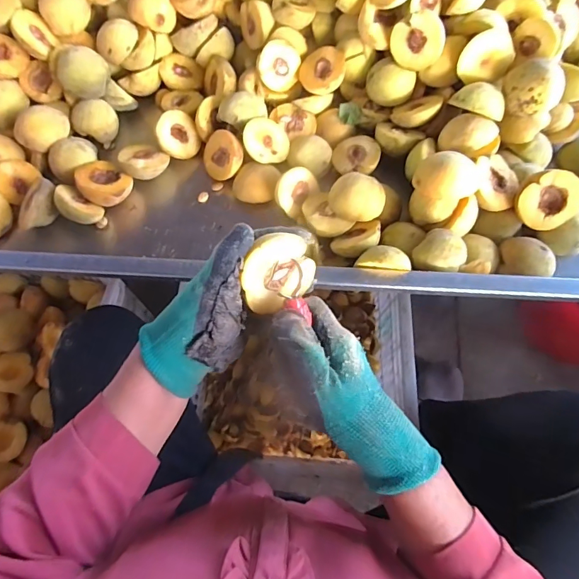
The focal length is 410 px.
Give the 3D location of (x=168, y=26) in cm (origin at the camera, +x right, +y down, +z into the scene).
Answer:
(-17.9, -39.0, 58.3)

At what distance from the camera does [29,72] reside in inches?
22.69

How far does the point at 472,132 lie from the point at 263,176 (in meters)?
0.266

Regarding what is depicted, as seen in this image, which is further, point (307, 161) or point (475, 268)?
point (307, 161)

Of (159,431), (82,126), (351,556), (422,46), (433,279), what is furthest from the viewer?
(82,126)

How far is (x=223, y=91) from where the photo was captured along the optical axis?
57.9cm

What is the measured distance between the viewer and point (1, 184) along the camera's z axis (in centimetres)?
54.1

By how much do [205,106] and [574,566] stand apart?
655mm

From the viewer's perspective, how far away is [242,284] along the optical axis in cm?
33.0

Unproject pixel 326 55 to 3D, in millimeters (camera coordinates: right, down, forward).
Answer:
(51, -328, 558)

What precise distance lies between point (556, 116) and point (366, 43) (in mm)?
275

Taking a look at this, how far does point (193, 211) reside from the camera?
561mm

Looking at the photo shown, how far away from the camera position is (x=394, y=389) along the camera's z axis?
63.2 cm

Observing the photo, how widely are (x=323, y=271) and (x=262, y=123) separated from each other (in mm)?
229

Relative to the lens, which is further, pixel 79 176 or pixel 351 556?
pixel 79 176

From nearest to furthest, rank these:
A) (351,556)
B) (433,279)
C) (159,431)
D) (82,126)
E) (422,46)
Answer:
(351,556)
(159,431)
(433,279)
(422,46)
(82,126)

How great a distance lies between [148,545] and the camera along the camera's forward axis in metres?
0.304

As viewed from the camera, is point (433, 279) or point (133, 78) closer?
point (433, 279)

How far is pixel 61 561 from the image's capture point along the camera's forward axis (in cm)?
29.5

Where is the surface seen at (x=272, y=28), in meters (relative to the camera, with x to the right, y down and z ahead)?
(-0.025, -0.379, 0.573)

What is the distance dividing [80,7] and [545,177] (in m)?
0.667

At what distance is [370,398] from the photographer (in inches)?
12.27

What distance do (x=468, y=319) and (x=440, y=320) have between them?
6.8 cm
